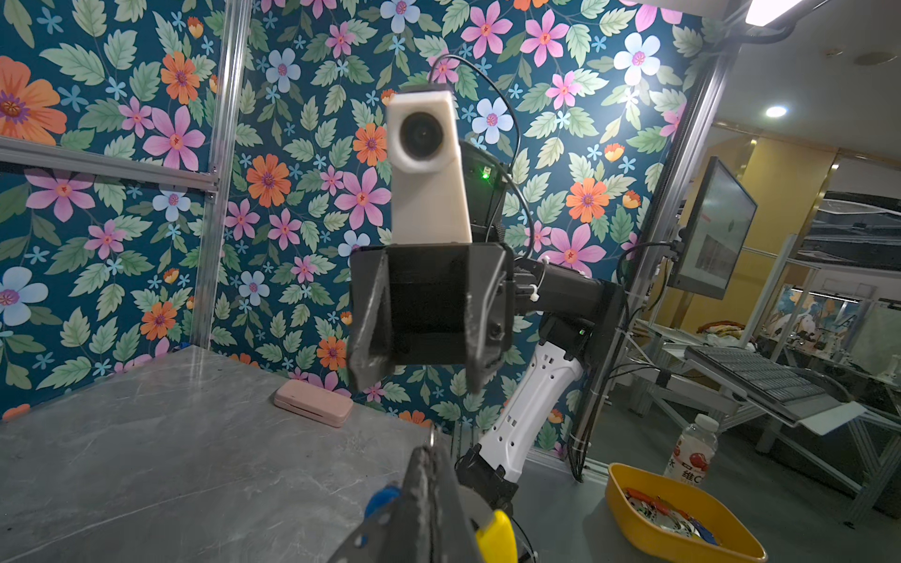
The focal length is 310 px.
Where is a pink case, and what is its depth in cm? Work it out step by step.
Position in the image: (301, 397)
Edges: (279, 390), (348, 414)
Span in pixels = √((348 - 279)² + (414 - 390)²) = 73 px
Actual span ≈ 16.4 cm
Depth = focal length × actual span / span in pixels = 310 × 16.4 / 73 = 69.6 cm
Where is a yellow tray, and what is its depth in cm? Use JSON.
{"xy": [627, 475], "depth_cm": 68.9}
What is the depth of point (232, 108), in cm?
75.9
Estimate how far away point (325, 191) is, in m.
0.772
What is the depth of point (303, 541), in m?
0.446
